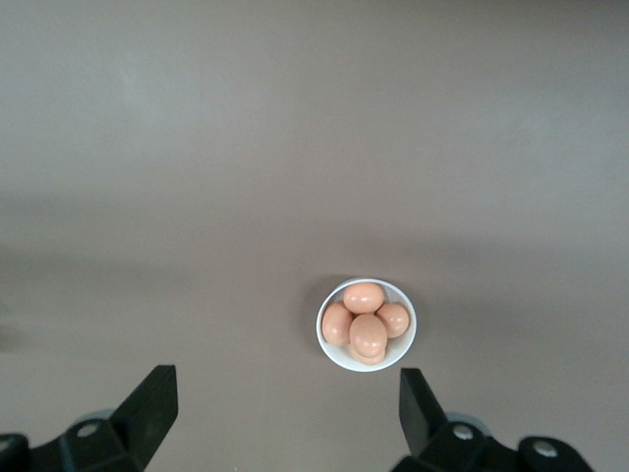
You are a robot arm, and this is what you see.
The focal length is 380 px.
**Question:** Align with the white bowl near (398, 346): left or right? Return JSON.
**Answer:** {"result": "right"}

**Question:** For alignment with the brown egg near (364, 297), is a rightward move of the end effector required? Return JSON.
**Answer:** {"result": true}

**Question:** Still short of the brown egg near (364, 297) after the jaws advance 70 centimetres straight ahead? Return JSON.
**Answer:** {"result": false}

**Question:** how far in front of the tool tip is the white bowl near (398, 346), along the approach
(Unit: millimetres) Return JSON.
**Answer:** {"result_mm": 297}

